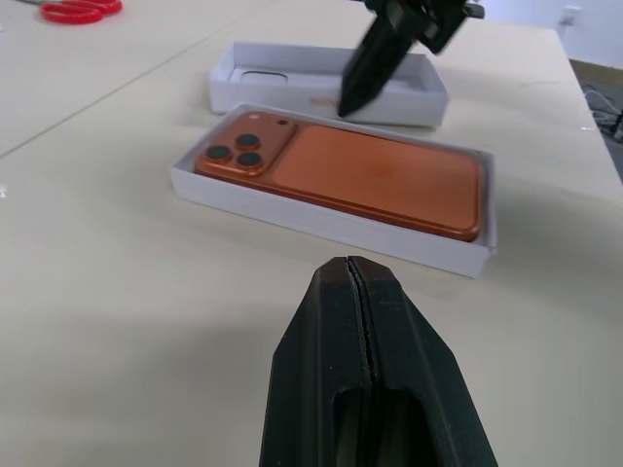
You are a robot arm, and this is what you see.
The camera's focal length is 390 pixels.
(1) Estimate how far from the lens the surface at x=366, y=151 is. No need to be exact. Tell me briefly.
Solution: Depth: 235 mm.
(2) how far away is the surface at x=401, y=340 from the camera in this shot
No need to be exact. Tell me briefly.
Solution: Roughly 64 mm from the viewpoint.
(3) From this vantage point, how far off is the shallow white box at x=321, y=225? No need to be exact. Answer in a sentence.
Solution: Its depth is about 206 mm.
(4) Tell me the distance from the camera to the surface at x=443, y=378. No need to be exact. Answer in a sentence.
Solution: The camera is 61 mm from the surface at x=443, y=378.
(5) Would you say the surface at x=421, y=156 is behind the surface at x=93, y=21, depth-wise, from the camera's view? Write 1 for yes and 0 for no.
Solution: 0
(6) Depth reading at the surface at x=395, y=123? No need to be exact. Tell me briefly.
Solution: 304 mm from the camera.
